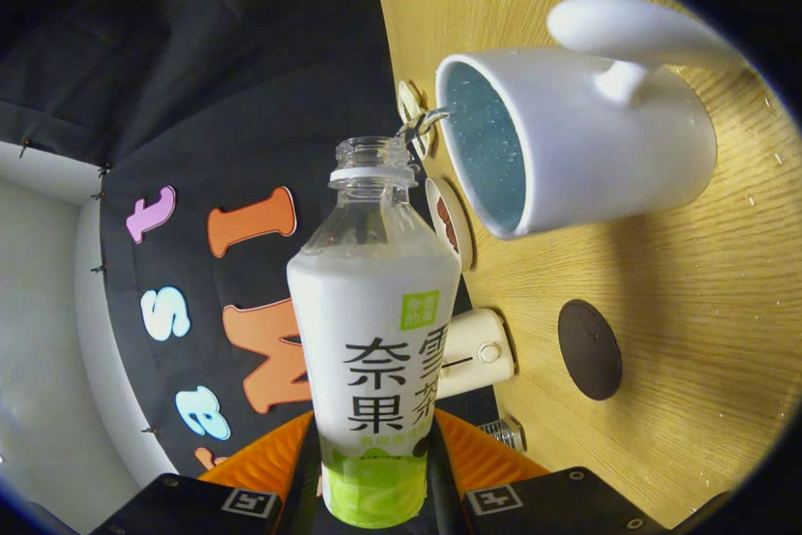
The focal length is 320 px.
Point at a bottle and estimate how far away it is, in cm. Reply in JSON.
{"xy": [371, 270], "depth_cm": 8.2}
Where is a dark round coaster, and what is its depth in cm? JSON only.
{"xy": [586, 338], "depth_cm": 18.8}
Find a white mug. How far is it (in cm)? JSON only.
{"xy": [579, 130], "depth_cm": 5.6}
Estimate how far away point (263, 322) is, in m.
0.794
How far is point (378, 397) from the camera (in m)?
0.095
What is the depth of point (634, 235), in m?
0.116
